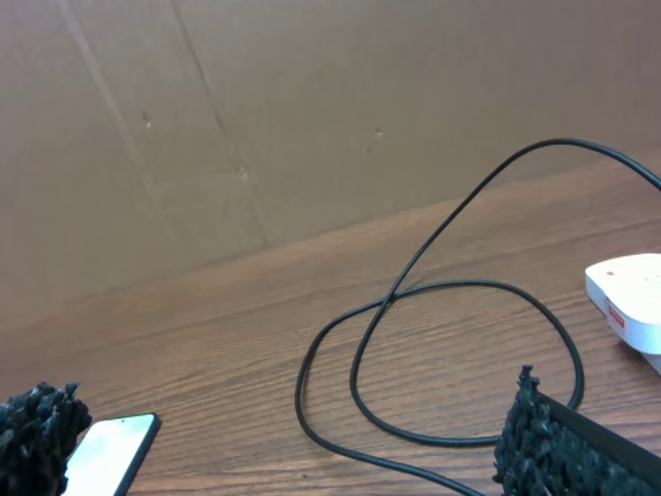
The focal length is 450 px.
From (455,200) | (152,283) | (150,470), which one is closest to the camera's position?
(150,470)

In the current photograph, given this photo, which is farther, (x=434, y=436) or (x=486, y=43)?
(x=486, y=43)

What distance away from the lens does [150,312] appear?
23.31 inches

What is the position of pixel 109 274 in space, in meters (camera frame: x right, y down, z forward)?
(-0.360, 0.044, 0.699)

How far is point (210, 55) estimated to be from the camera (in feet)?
1.805

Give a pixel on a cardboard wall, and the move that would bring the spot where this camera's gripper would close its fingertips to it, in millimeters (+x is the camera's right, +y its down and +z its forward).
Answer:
[201,124], offset (-166, -201, 494)

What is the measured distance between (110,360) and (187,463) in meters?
0.232

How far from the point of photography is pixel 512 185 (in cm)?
59.3

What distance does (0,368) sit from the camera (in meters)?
0.579

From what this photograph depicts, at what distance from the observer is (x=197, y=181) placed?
623mm

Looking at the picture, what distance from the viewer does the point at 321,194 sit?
0.625 metres

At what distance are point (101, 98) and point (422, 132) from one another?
1.411ft

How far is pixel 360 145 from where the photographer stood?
1.946 feet

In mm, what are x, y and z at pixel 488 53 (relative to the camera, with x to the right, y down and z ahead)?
(184, -229, 539)

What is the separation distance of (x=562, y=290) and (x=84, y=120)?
61.0 cm

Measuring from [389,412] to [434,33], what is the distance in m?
0.429

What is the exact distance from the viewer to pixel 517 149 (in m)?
0.588

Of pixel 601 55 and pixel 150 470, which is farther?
pixel 601 55
